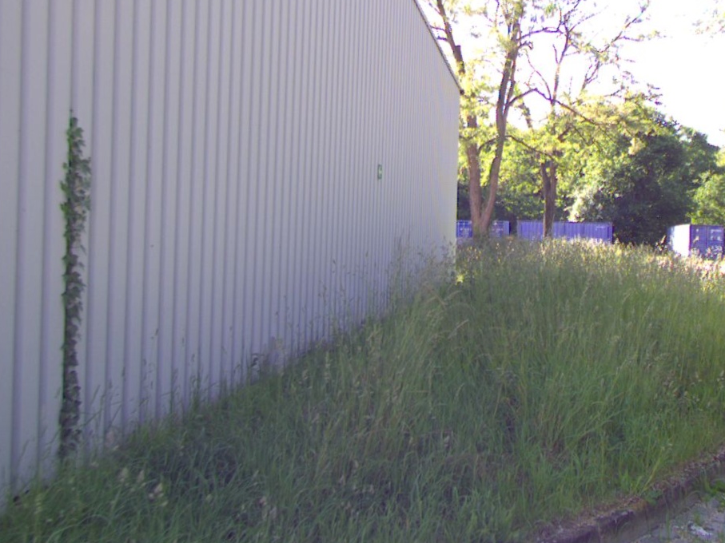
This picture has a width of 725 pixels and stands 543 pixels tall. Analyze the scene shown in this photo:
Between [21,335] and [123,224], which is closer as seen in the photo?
[21,335]

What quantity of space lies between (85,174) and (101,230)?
323mm

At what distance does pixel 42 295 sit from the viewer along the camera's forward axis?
12.8 ft

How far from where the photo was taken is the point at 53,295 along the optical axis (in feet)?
13.0

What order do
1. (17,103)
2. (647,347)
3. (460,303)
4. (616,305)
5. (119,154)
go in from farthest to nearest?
(616,305) → (460,303) → (647,347) → (119,154) → (17,103)

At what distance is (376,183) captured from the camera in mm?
9938

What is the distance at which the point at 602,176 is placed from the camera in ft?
239

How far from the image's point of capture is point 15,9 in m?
3.59

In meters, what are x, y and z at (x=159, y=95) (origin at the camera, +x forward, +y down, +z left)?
(4.82, -1.02, 1.20)

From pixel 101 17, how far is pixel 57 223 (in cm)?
110

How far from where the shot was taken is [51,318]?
13.1 feet

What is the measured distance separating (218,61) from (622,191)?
229 ft

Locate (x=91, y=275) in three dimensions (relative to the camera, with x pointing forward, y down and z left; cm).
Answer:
(432, 2, 142)

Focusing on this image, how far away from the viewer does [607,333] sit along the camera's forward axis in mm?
6343

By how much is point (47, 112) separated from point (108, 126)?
1.51ft

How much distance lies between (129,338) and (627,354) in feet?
11.8

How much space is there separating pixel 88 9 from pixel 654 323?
5.00m

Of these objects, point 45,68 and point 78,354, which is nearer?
point 45,68

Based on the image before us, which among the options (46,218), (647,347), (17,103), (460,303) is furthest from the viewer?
(460,303)

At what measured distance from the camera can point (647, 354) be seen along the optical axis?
610 centimetres

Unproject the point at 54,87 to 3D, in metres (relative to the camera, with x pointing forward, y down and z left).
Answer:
(3.93, -0.86, 1.48)

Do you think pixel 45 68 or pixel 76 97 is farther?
pixel 76 97

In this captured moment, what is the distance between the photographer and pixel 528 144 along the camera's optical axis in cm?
2906
